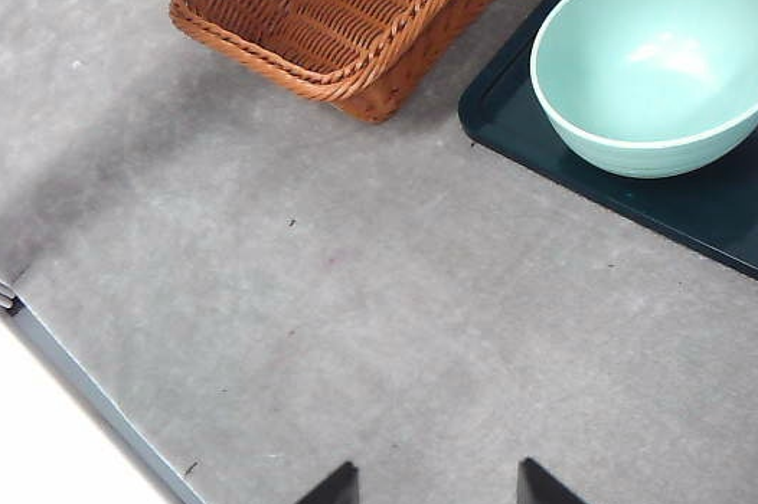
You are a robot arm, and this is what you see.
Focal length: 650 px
Query: Does a rightward nudge carry the teal bowl @ column 656, row 75 toward the centre or away from the centre of the image?
Result: away from the centre
Query: If the two vertical halves of the frame changed places, would the part of the teal bowl @ column 656, row 75 be found to the right of the centre line?
Result: no
